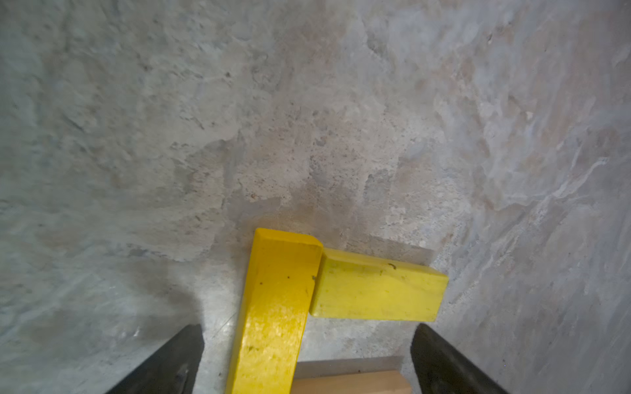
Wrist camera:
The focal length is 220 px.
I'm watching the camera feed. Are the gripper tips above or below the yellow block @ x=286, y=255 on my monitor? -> Below.
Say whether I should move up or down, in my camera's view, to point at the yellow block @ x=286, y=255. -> Up.
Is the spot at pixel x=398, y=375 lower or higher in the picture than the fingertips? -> Lower.
